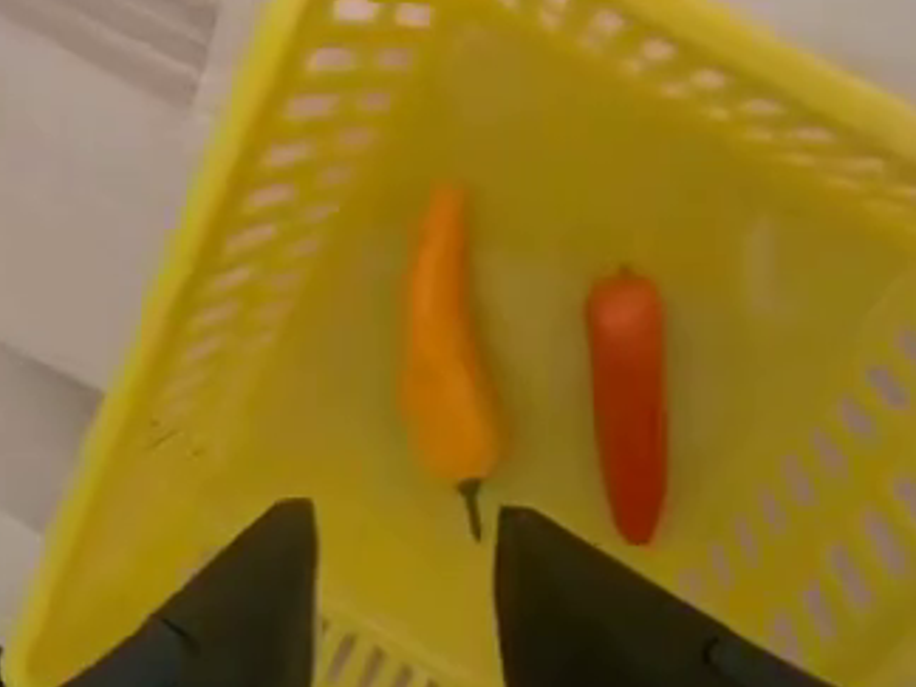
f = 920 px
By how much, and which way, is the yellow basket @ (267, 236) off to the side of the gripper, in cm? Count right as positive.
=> -2.0
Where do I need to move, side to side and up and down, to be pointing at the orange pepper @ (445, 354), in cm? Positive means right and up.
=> 1.0, 0.2
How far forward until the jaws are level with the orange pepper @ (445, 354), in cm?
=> 6.1
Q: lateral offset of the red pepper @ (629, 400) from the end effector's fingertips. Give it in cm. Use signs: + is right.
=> 4.1
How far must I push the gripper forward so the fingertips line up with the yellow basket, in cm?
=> 4.4
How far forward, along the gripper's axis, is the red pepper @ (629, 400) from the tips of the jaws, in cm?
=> 5.0
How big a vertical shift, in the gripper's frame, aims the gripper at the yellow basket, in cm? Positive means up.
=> 2.7
